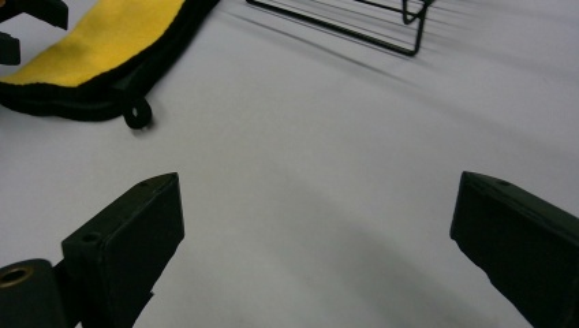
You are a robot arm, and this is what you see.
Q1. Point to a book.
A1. This image doesn't seem to have a book in it.

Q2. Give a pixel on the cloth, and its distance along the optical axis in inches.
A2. (103, 41), 11.6 inches

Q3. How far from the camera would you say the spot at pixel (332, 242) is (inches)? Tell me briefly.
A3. Depth: 5.9 inches.

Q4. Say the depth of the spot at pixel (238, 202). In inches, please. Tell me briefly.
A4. 6.8 inches from the camera.

